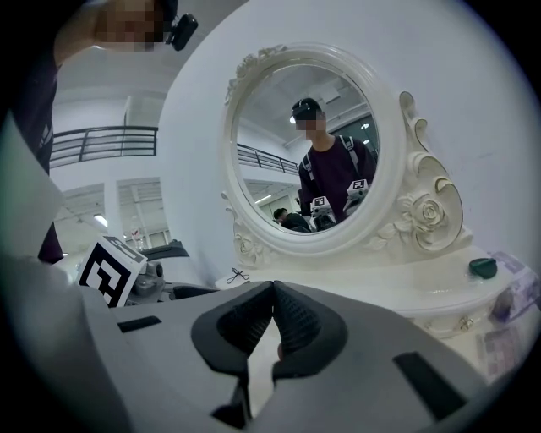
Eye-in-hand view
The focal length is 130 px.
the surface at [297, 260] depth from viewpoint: 348 mm
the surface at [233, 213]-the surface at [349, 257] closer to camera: the surface at [349, 257]
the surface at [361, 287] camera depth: 199 mm
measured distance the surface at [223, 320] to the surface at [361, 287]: 255 mm
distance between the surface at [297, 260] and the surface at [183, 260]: 676 mm
